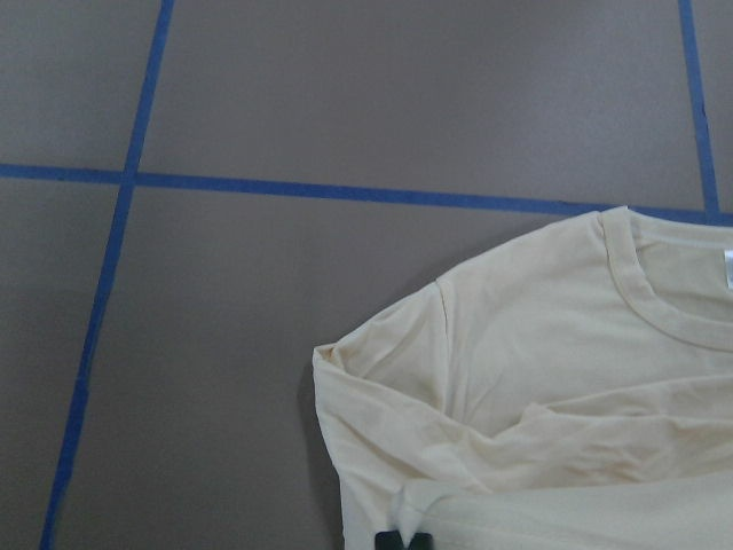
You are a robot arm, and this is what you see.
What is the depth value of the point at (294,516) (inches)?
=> 12.3 in.
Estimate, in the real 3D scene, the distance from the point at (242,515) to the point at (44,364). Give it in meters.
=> 0.158 m.
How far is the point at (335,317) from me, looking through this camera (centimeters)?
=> 34.4 cm.
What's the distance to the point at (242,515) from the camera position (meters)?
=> 0.313 m.
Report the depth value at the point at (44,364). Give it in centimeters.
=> 33.7 cm.
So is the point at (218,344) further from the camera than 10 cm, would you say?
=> Yes.
